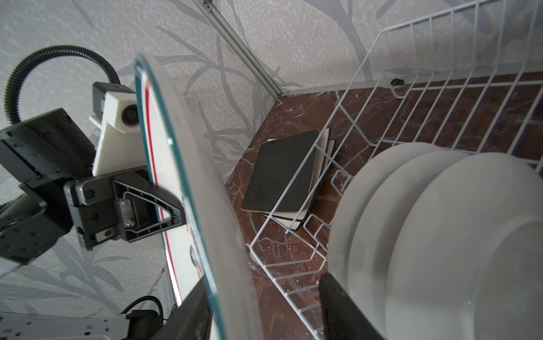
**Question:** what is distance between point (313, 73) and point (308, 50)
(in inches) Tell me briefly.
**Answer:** The straight-line distance between point (313, 73) and point (308, 50) is 3.0 inches.

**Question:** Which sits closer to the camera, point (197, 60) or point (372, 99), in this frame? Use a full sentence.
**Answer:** Comparing point (197, 60) and point (372, 99), the smaller distance from the camera belongs to point (372, 99).

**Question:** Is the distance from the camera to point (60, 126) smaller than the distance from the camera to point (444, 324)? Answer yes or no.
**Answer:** No.

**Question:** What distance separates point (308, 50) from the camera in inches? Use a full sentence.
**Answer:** As far as I can tell, point (308, 50) is 21.4 inches from the camera.

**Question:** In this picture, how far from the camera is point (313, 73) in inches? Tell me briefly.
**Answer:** The scene depth at point (313, 73) is 23.9 inches.

